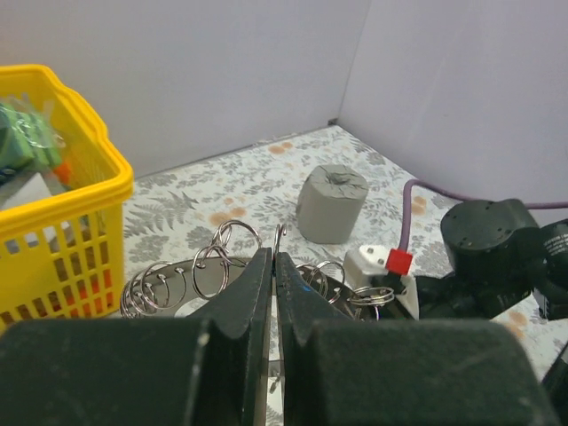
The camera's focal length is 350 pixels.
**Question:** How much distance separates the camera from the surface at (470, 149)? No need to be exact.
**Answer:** 78 centimeters

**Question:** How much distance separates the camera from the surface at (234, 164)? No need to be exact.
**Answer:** 80 centimeters

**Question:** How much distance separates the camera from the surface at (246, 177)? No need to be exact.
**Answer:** 77 centimeters

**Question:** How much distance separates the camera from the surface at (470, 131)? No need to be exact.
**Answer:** 77 centimeters

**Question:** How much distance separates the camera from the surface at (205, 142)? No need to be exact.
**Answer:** 80 centimeters

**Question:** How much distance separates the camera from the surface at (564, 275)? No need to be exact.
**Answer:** 29 centimeters

